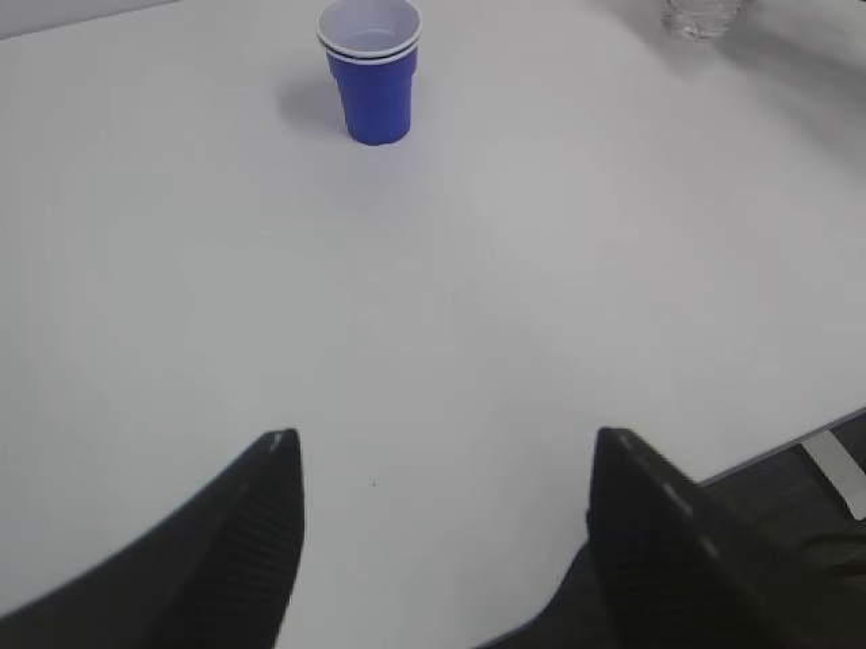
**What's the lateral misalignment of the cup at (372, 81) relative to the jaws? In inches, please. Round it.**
To line the gripper up with the cup at (372, 81), it needs to move 2 in left.

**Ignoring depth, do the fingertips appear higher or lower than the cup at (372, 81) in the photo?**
In the photo, the fingertips appear lower than the cup at (372, 81).

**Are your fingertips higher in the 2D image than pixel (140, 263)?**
No.

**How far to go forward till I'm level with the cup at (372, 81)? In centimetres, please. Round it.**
Along the gripper's pointing direction, the cup at (372, 81) lies ahead of the fingertips by 37 cm.

